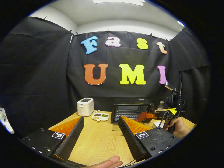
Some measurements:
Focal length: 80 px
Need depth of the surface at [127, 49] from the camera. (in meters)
0.910
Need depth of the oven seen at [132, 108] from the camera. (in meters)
0.715
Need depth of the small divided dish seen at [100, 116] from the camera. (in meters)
0.592
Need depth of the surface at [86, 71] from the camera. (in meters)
0.887
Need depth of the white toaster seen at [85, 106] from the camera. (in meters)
0.583
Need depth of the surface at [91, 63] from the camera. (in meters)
0.905
